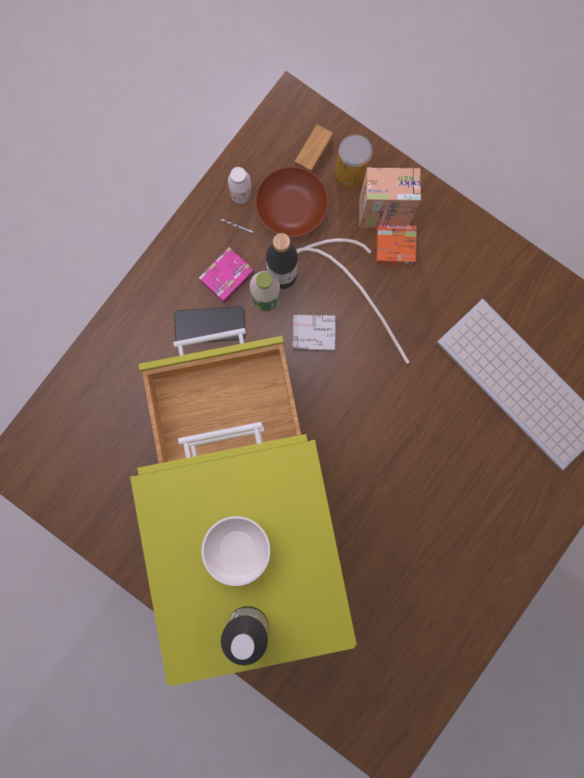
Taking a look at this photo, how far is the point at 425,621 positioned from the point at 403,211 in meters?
0.804

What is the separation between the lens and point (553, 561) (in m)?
1.590

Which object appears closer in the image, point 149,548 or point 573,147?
point 149,548

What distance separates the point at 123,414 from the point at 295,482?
1.772 feet

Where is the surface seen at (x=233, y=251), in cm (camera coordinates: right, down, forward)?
(-11.8, -27.9, 162.9)

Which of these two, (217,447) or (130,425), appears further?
(130,425)

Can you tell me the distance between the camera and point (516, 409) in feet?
5.274

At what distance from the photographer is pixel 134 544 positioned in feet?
5.213

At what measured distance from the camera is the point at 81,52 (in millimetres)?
2409

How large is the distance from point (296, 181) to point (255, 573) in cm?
85.9

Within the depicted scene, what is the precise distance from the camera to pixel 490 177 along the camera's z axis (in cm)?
237.1

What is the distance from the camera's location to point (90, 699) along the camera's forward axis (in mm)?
2192

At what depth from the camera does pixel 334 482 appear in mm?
1605

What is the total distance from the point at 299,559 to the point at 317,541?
3.8 cm

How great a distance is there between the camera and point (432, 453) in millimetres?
1613

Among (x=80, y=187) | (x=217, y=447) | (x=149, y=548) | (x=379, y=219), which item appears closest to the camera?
(x=149, y=548)

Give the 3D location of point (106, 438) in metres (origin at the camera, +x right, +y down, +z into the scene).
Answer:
(-0.374, 0.100, 1.613)

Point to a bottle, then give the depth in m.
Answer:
(282, 260), 1.483 m
